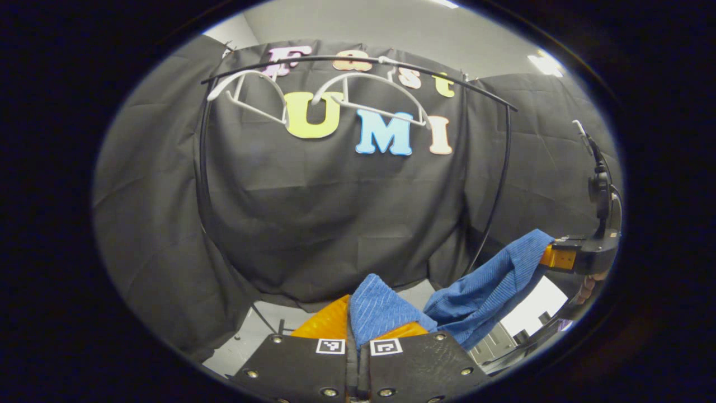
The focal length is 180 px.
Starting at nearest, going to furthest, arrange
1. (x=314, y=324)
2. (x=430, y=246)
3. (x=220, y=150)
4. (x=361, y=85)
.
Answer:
1. (x=314, y=324)
2. (x=220, y=150)
3. (x=361, y=85)
4. (x=430, y=246)

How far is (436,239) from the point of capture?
126.6cm

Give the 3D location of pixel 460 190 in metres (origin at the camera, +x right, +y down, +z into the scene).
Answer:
(0.772, -0.116, 1.174)

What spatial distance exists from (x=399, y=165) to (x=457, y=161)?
0.492 m

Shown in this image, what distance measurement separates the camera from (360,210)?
3.356ft

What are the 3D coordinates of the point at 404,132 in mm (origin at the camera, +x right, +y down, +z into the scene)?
(290, -497, 991)

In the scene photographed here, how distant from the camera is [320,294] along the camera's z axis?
43.08 inches

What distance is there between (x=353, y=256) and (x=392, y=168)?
0.660 meters

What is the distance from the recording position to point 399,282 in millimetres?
1283

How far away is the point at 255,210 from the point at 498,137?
5.402 ft

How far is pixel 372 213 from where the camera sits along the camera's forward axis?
1.050m

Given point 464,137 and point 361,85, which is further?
point 464,137

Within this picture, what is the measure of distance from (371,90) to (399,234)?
1064 millimetres

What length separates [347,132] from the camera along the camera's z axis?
904 millimetres

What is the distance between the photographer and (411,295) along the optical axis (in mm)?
1233

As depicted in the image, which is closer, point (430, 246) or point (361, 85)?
point (361, 85)

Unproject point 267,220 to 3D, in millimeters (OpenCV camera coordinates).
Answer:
(-492, 99, 883)

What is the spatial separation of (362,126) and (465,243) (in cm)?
128.7

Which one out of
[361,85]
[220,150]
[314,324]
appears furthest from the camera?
[361,85]

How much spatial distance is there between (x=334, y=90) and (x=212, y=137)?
76.1 cm

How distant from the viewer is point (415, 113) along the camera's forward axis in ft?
3.203

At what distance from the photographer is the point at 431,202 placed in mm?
1135

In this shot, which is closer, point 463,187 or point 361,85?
point 361,85
